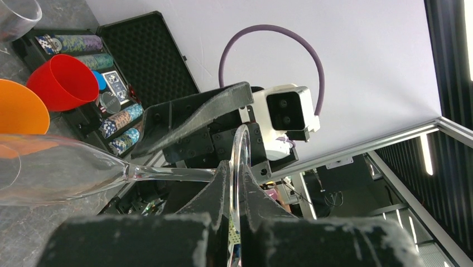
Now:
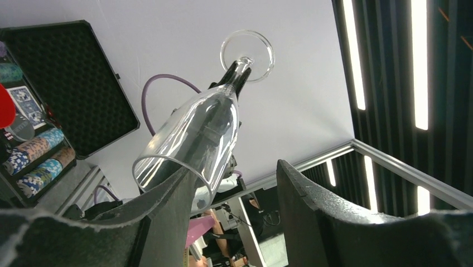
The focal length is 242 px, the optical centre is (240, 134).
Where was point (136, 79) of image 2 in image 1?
[200, 60]
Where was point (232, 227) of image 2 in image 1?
[293, 202]
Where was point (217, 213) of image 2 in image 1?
[278, 187]
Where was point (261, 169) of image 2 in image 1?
[322, 147]
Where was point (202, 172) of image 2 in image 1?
moved
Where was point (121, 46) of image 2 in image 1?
[187, 30]
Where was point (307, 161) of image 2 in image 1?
[376, 140]
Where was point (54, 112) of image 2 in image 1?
[136, 91]
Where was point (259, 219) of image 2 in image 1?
[321, 198]
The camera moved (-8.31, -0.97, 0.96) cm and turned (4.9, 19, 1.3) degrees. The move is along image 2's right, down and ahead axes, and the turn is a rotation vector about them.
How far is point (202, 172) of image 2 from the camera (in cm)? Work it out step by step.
Match in image 1: it moved, so can't triangulate
Depth by eye ≈ 13.3 cm
